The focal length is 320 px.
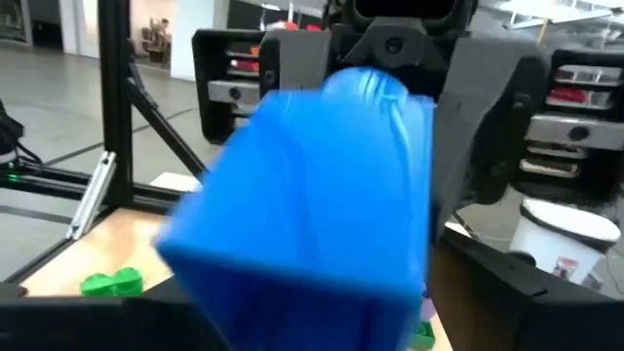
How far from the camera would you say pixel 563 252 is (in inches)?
65.84

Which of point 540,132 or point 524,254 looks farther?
point 524,254

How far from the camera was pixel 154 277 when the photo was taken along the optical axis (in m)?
0.441

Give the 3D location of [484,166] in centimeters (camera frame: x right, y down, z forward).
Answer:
(6.8, -0.4, 12.4)

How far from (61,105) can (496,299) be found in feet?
15.213

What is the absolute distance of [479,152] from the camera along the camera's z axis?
4.81 inches

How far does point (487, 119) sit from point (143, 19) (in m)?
6.010

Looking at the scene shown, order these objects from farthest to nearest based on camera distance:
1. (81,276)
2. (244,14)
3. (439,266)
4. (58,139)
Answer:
(244,14), (58,139), (81,276), (439,266)

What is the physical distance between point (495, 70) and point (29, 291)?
1.710 ft

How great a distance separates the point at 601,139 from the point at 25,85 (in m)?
5.546

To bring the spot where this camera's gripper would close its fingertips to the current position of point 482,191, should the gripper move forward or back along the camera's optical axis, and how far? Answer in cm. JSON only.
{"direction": "forward", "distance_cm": 1.9}

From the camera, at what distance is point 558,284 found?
0.200 ft

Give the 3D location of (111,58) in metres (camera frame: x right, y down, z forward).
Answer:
(-0.313, -0.185, 0.484)

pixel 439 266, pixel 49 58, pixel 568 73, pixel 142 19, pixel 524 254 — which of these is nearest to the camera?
pixel 439 266

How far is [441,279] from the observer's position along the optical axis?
8.7 cm

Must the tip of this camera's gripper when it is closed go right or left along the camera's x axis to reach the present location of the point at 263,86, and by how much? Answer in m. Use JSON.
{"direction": "left", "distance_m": 0.032}

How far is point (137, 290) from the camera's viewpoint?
39.6 centimetres

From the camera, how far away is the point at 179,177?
0.730m

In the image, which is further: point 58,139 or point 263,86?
point 58,139

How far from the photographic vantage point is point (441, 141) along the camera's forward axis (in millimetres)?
92

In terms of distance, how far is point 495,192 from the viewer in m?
0.128

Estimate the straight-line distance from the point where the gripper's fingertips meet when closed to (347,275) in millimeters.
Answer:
65

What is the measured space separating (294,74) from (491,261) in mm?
92

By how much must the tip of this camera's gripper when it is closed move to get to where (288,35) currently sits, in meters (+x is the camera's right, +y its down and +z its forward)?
(-0.021, -0.076, 0.019)

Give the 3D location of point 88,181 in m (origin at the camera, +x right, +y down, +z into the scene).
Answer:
(-0.438, 0.009, 0.608)

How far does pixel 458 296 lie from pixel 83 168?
2990 mm

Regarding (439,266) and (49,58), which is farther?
(49,58)
